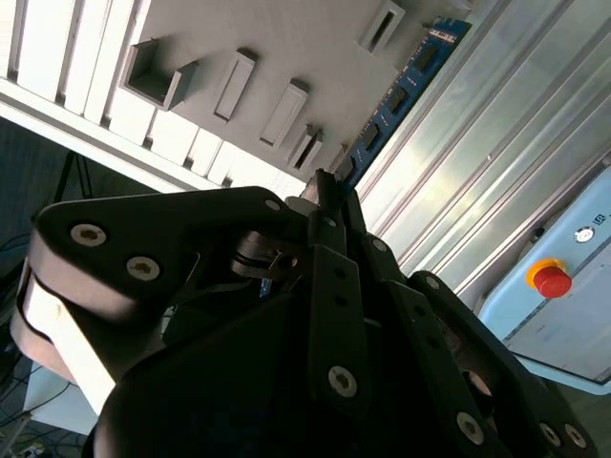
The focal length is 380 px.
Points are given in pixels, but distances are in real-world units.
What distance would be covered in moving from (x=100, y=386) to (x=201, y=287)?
37 mm

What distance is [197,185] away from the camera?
36.7 cm

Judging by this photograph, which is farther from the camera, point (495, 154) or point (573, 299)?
point (573, 299)

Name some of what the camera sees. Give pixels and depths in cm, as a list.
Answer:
- ram (401, 91): 14.8 cm

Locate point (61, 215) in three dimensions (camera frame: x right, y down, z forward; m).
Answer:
(-0.049, -0.002, 0.076)

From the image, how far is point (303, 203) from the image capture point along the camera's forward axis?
5.63 inches

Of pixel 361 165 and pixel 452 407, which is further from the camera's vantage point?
pixel 361 165

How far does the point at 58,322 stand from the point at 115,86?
0.302 m

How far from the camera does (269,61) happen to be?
29.8cm

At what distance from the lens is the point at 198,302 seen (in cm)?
10.1

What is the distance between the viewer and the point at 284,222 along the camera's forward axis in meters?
0.119

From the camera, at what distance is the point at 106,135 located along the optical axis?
0.343 metres

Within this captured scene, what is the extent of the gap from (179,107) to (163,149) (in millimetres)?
47

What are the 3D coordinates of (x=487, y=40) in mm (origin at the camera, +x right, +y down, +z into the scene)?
(142, -143, 289)

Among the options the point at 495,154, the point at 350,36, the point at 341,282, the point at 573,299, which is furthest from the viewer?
the point at 573,299

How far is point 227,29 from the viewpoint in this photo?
0.286 metres

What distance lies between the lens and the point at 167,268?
0.077 meters

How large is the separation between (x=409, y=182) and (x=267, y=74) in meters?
0.160
